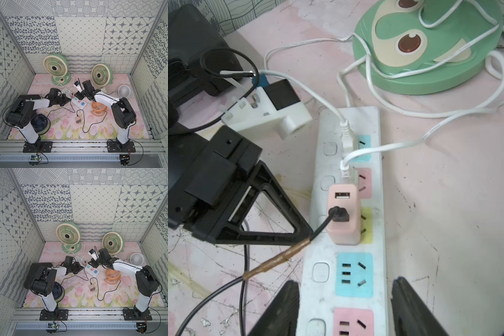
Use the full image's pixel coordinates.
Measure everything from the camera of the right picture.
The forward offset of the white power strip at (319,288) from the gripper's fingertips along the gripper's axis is 5.7cm.
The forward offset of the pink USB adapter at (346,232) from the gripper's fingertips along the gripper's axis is 6.1cm.
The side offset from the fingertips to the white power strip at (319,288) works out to 2.3cm to the left.
